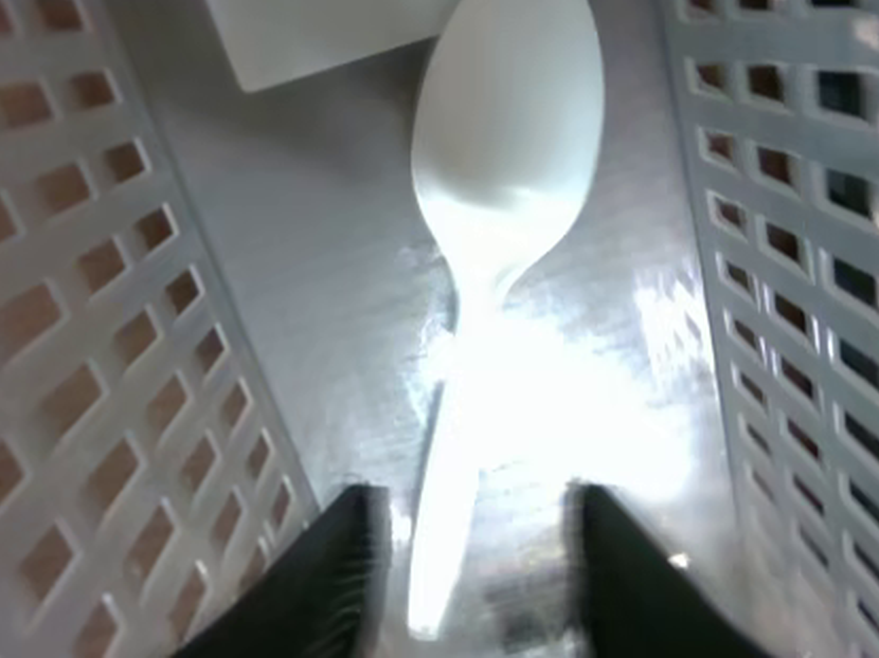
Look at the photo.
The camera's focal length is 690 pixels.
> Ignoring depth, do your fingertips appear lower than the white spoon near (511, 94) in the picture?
Yep.
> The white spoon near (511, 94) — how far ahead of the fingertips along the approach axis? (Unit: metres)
Still 0.073 m.
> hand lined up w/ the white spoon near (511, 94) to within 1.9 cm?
Nope
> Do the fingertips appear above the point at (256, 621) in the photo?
Yep.
